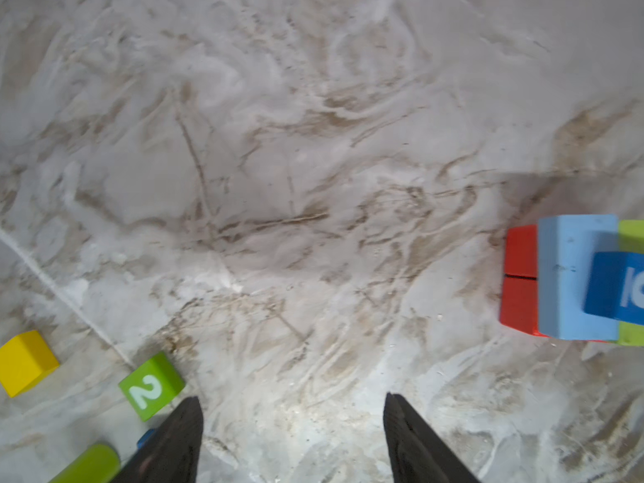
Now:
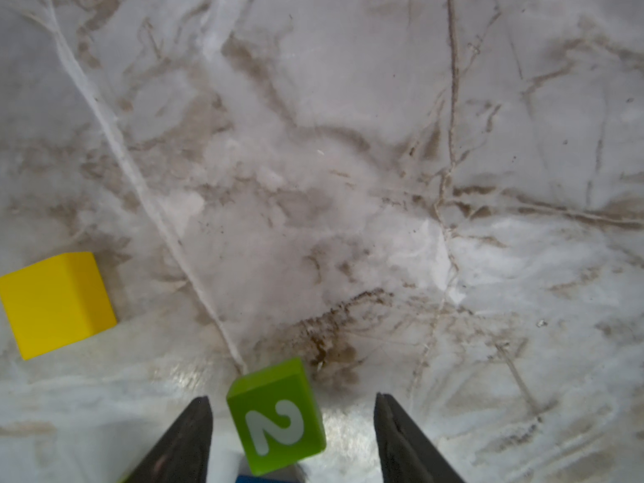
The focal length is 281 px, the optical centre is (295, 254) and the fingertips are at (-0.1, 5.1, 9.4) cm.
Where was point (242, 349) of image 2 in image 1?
[130, 356]
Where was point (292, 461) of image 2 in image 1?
[160, 408]
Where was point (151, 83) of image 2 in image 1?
[43, 228]
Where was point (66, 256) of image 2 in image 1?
[20, 335]
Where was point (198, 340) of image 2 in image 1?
[106, 359]
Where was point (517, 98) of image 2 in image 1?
[236, 170]
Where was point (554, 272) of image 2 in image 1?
[287, 257]
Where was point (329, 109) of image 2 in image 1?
[139, 210]
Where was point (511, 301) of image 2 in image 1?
[268, 280]
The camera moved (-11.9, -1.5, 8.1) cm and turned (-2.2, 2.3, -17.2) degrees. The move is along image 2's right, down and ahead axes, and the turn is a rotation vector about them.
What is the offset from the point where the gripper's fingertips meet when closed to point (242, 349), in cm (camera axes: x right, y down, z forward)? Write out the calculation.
In image 1: (130, 356)
Lens distortion: small
Corrected for the turn = (130, 356) rotated by (2.2, -2.3, 17.2) degrees = (94, 291)
Shift in x = 94 − 242 = -148 px
Pixels from centre = 94 − 295 = -201 px
Depth = (focal length × move right − pixels from centre × move ahead) ÷ shift = (281 × (-11.9) − (-201) × 8.1) ÷ (-148) = (-3343.9 − (-1628.1)) ÷ (-148) = -1715.8 ÷ (-148) = 11.6 cm
Right of the camera ≈ -2.2 cm
Down from the camera ≈ 3.6 cm
Offset = (right, down, depth) − fingertips = (-2.2, 3.6, 11.6) − (-0.1, 5.1, 9.4) = (-2.1, -1.5, 2.2) cm
Between the fingers? no
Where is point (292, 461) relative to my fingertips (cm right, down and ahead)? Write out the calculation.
In image 1: (160, 408)
Lens distortion: small
Corrected for the turn = (160, 408) rotated by (2.2, -2.3, 17.2) degrees = (110, 349)
Shift in x = 110 − 292 = -182 px
Pixels from centre = 110 − 295 = -185 px
Depth = (focal length × move right − pixels from centre × move ahead) ÷ shift = (281 × (-11.9) − (-185) × 8.1) ÷ (-182) = (-3343.9 − (-1498.5)) ÷ (-182) = -1845.4 ÷ (-182) = 10.1 cm
Right of the camera ≈ -0.1 cm
Down from the camera ≈ 6.9 cm
Offset = (right, down, depth) − fingertips = (-0.1, 6.9, 10.1) − (-0.1, 5.1, 9.4) = (0.0, 1.8, 0.7) cm
Between the fingers? no
